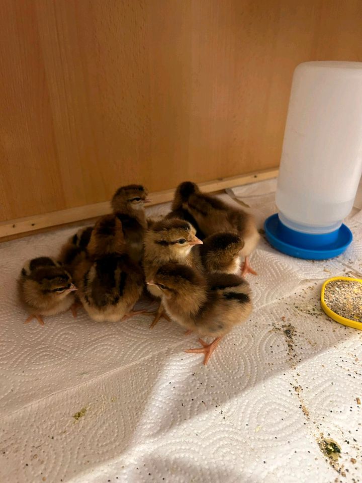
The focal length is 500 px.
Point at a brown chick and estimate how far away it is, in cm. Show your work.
Position in the image: (168, 250)
Edge pixels: (150, 327), (180, 220)
Size in pixels = sqrt((180 - 150)^2 + (327 - 220)^2) = 111 px
Physical size: about 9.0 cm
Distance = focal length * physical size / size in pixels = 500 * 9.0 / 111 = 40.5 cm
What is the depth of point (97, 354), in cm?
38.7
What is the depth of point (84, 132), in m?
0.501
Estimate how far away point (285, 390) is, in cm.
36.3
